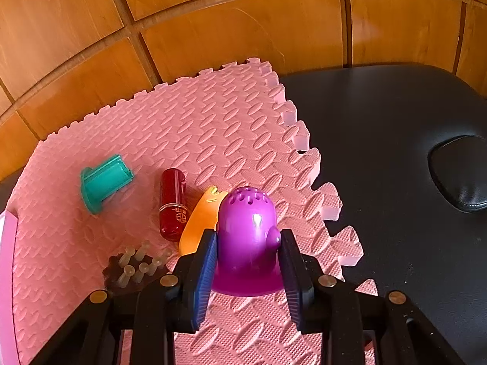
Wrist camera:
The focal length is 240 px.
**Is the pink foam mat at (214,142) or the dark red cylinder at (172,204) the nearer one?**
dark red cylinder

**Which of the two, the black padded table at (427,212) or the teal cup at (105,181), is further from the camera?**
teal cup

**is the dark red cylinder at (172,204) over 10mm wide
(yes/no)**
yes

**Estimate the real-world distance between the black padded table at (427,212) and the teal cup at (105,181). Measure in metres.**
0.347

